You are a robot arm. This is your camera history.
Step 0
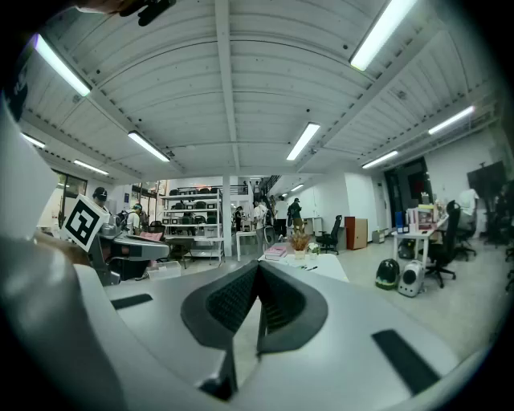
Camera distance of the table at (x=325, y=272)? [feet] 2.3 feet
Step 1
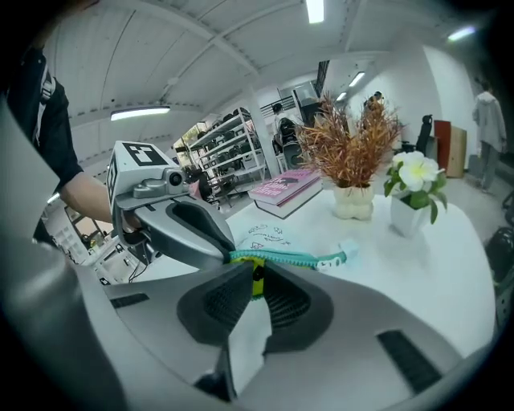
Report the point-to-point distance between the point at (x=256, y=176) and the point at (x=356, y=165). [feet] 10.4 feet
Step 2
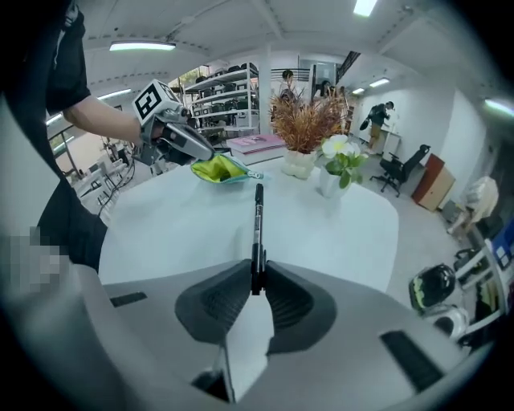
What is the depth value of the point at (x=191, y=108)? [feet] 9.0 feet
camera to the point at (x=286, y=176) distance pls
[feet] 1.2 feet
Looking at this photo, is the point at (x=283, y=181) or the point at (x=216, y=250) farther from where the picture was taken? the point at (x=283, y=181)
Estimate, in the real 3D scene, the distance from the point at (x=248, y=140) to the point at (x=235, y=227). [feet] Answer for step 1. 8.4 feet
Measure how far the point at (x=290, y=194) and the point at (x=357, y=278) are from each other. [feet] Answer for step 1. 0.9 feet
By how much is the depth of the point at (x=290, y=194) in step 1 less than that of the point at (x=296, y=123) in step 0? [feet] 5.5 feet
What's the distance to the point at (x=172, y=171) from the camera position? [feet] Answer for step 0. 11.5 feet
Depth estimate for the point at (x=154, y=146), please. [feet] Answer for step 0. 6.0 feet
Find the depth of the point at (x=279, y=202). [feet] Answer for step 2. 0.9 feet
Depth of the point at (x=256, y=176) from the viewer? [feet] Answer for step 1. 10.7 feet
